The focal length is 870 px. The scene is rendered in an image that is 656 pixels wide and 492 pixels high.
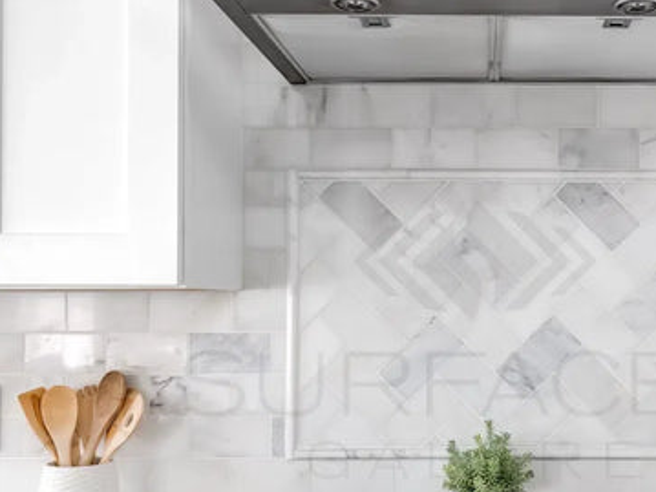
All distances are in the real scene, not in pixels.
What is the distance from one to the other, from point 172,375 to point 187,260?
41 cm

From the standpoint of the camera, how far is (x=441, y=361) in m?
1.71

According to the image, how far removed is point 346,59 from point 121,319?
680mm

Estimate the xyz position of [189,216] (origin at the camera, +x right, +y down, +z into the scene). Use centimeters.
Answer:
(-21, -4, 147)

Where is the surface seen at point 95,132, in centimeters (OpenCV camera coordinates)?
(-35, -17, 146)

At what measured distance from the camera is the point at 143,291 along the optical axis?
5.90ft

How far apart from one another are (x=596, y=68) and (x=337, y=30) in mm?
498

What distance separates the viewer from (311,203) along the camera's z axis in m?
1.76

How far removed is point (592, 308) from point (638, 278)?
11 centimetres

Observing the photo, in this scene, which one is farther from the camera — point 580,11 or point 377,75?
point 377,75

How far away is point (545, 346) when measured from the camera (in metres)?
1.67

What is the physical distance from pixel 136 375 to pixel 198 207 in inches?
17.8

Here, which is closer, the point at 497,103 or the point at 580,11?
the point at 580,11

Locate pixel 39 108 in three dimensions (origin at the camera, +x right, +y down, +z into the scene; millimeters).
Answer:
(-439, -211, 1478)

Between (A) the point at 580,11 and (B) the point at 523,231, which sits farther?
(B) the point at 523,231

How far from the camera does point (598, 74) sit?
63.3 inches

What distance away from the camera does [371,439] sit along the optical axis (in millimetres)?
1717

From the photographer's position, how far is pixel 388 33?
1430 millimetres

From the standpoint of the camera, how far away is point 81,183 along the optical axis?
146cm

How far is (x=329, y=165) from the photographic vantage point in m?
1.76

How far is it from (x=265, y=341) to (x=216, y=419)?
183 millimetres
